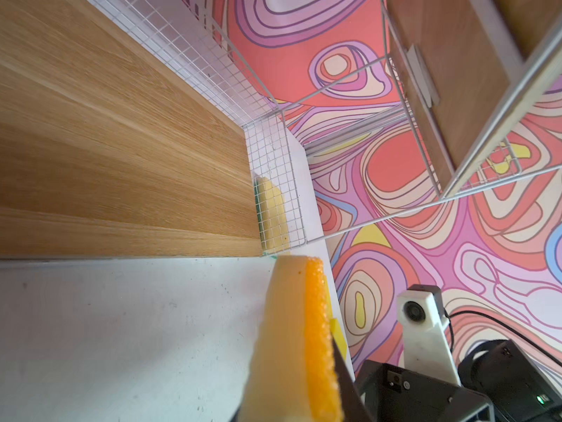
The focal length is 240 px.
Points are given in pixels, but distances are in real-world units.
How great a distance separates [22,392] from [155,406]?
3.04 inches

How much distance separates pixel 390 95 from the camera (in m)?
0.670

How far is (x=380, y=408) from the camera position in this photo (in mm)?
227

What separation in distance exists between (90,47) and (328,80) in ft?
1.681

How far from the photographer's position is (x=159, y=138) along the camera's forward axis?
0.736ft

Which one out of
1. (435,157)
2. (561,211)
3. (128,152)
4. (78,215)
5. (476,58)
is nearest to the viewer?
(476,58)

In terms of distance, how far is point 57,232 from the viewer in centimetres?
14.3

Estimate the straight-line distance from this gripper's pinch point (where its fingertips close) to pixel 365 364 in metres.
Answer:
0.199

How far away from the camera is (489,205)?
1.901 feet

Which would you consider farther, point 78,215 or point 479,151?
point 78,215

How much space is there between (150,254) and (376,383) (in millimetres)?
235

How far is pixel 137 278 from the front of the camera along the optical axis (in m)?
0.188

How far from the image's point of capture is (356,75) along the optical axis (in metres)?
0.585

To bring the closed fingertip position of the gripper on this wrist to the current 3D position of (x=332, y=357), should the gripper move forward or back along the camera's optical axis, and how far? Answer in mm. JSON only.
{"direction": "back", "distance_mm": 31}

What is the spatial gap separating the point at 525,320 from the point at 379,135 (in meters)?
0.584

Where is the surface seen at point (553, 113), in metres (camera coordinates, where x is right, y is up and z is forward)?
(0.706, 0.236, 0.550)

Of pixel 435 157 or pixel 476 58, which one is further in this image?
pixel 435 157

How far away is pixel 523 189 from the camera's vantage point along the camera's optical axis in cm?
55.2

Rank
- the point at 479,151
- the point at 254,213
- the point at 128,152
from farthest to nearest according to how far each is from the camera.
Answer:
1. the point at 254,213
2. the point at 128,152
3. the point at 479,151

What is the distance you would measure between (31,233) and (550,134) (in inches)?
36.98

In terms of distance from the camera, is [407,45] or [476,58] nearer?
[476,58]

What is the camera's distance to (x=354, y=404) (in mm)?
59

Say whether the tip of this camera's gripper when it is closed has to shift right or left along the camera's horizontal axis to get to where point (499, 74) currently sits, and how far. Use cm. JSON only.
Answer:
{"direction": "right", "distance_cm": 8.1}

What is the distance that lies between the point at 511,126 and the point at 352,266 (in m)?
0.652

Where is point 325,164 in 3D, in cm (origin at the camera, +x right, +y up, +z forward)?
(15.8, 15.4, 81.5)

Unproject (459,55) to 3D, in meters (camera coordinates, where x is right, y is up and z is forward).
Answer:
(0.096, 0.079, 0.118)

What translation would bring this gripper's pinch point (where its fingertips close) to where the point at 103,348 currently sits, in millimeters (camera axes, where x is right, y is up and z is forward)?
(-117, -31, 63)
